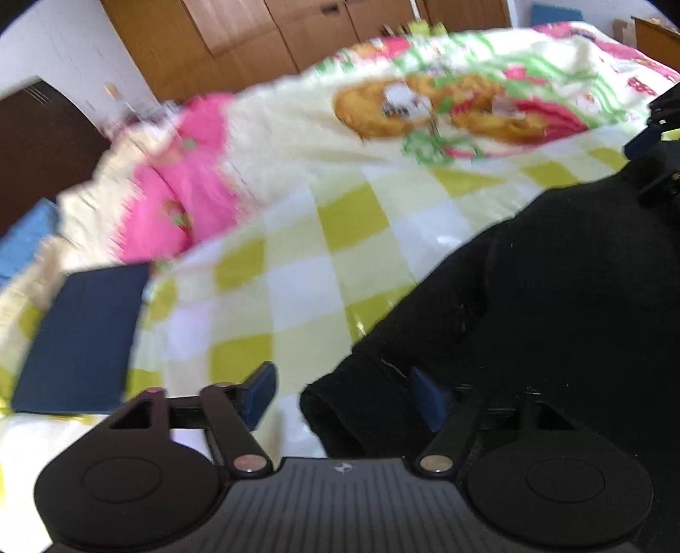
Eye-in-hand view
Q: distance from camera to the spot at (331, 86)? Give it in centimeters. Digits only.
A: 48.5
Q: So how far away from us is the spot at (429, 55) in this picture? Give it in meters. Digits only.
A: 0.552
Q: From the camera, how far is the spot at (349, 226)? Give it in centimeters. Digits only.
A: 25.6
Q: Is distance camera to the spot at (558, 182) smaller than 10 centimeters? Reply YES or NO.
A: NO
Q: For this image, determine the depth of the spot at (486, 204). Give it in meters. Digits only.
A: 0.217
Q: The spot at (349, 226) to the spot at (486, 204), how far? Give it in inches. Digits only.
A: 4.4
